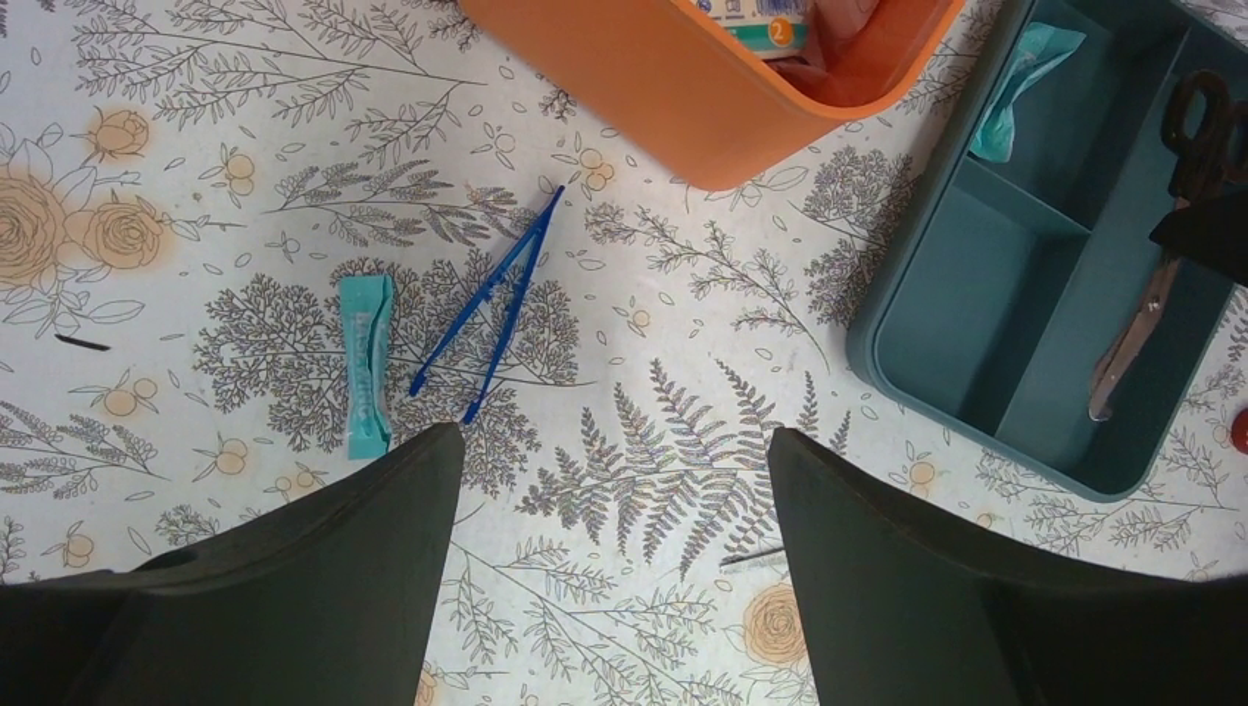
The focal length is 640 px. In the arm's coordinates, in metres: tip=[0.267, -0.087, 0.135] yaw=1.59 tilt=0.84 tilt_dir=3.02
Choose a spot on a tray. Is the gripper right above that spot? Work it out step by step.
Tray: pixel (1002, 297)
Spot straight below the gripper: (576, 390)
Gap right in the picture ≈ 0.205 m
Gap up in the picture ≈ 0.042 m
Picture right, in the arm's axes = (cos(yaw), sin(yaw)) = (cos(1.59), sin(1.59)) = (-0.019, 1.000)
Picture up, in the arm's axes = (-sin(yaw), cos(yaw)) = (-1.000, -0.019)
Move = gap right × picture right + gap up × picture up = 0.205 × (-0.019, 1.000) + 0.042 × (-1.000, -0.019) = (-0.046, 0.204) m
New position = tip + move = (0.267, -0.087) + (-0.046, 0.204) = (0.221, 0.117) m
Length of the move = √((-0.046)² + 0.204²) = 0.209 m
Lined up (within 0.02 m)? 0.209 ≥ 0.02, so no
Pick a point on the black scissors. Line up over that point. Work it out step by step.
Black scissors: pixel (1210, 153)
Spot straight below the gripper: (576, 390)
Gap right in the picture ≈ 0.252 m
Gap up in the picture ≈ 0.098 m
Picture right, in the arm's axes = (cos(yaw), sin(yaw)) = (cos(1.59), sin(1.59)) = (-0.019, 1.000)
Picture up, in the arm's axes = (-sin(yaw), cos(yaw)) = (-1.000, -0.019)
Move = gap right × picture right + gap up × picture up = 0.252 × (-0.019, 1.000) + 0.098 × (-1.000, -0.019) = (-0.103, 0.250) m
New position = tip + move = (0.267, -0.087) + (-0.103, 0.250) = (0.164, 0.163) m
Length of the move = √((-0.103)² + 0.250²) = 0.270 m
Lined up to begin with (within 0.02 m)? 0.270 ≥ 0.02, so no
